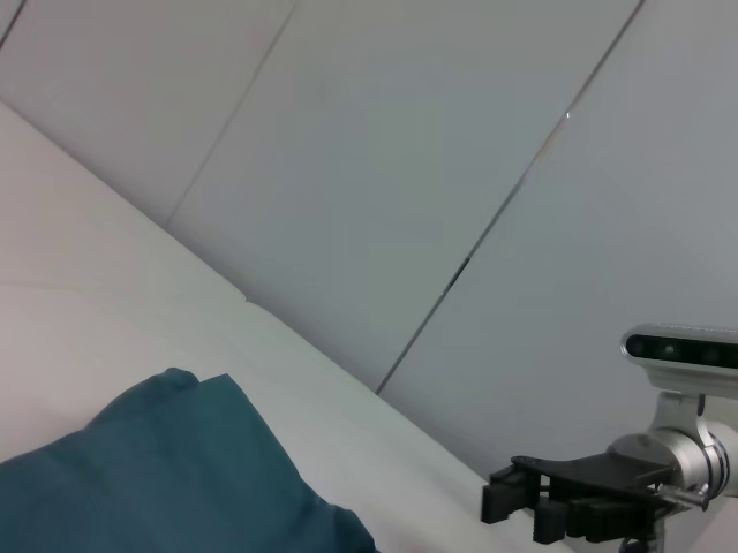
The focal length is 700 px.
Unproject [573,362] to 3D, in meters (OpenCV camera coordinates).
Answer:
(0.243, 0.093, 0.807)

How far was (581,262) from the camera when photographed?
80.8 cm

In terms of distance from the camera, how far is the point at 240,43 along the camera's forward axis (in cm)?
96.9

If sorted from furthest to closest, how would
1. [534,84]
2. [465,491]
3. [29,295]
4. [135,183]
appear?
[135,183]
[534,84]
[465,491]
[29,295]

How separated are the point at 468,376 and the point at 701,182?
1.100 feet

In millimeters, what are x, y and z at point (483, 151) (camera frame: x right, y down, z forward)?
(147, -156, 849)

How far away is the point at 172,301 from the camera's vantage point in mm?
724

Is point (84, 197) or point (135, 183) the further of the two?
point (135, 183)

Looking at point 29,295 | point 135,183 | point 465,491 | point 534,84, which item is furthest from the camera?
point 135,183

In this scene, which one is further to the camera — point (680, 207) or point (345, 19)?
point (345, 19)

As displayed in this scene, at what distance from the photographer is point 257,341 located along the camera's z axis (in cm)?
77.1

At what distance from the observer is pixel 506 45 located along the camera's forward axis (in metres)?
0.843

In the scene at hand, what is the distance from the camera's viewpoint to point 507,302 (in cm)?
83.4

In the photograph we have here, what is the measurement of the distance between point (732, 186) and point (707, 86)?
112mm

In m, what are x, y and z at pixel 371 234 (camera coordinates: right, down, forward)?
(0.013, -0.059, 0.895)

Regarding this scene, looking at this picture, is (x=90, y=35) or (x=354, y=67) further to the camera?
(x=90, y=35)

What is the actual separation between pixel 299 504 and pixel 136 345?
0.216 meters

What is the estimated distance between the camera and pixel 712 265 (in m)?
0.762

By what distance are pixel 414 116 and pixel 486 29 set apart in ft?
0.432

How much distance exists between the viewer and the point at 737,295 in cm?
75.3

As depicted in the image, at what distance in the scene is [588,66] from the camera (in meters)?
0.810

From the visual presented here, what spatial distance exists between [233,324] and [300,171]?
25.8 cm

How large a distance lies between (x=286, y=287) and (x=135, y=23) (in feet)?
1.494
